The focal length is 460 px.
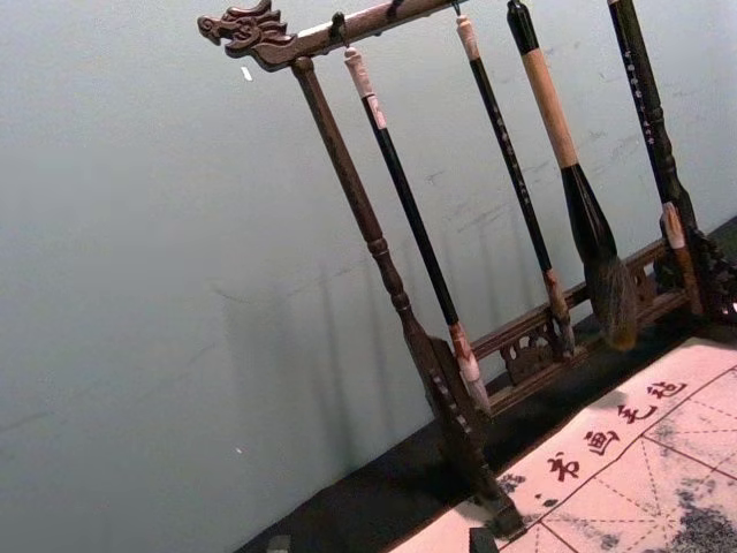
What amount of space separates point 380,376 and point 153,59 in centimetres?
24.8

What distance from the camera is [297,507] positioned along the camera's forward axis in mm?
284

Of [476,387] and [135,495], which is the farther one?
[135,495]

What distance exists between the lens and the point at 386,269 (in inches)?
8.52

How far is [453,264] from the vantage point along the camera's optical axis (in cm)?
33.8

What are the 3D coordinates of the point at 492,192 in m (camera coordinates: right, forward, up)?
(0.092, 0.342, 0.058)

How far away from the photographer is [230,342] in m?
0.29

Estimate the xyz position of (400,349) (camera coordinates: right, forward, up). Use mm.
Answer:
(21, 329, -58)

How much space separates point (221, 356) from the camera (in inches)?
11.43

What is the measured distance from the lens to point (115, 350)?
272 millimetres

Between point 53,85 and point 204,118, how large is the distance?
0.08 m

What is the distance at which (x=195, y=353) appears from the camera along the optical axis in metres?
0.28

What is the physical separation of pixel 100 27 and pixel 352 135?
6.19 inches

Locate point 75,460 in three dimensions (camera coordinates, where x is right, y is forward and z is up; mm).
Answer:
(-178, 270, -115)

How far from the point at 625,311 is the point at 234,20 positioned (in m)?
0.24

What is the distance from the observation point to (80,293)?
0.865 feet

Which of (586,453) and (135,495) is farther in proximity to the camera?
(135,495)

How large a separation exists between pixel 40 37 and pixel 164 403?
0.727 feet

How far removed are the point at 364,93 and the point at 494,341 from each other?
143mm

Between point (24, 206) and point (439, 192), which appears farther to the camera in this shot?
point (439, 192)

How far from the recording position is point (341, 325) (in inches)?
12.29
